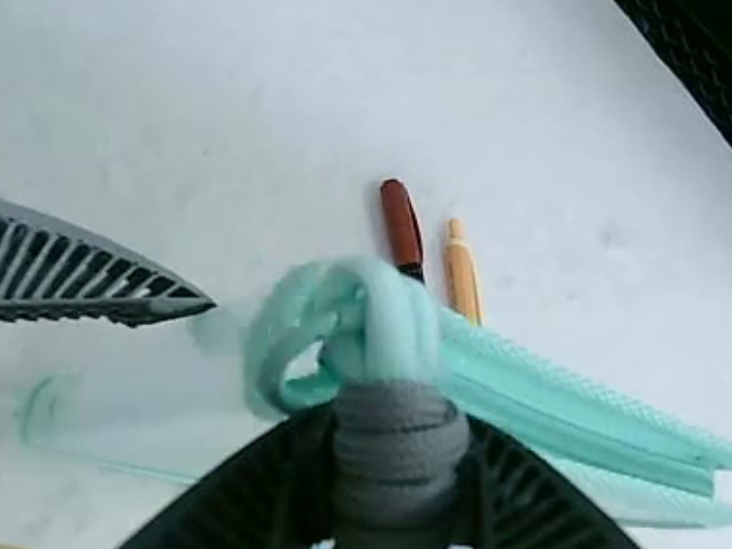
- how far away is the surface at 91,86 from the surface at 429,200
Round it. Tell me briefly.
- Somewhere around 16 cm.
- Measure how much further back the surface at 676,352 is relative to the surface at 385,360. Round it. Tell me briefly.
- Approximately 29 cm.
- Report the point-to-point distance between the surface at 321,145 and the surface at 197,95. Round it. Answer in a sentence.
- That's roughly 6 cm.
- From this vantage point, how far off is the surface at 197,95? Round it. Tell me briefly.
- Roughly 40 cm from the viewpoint.
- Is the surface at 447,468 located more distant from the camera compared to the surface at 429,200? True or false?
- false
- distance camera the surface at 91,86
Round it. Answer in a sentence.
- I'd estimate 39 cm.
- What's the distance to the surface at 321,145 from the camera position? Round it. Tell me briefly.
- Looks like 40 cm.
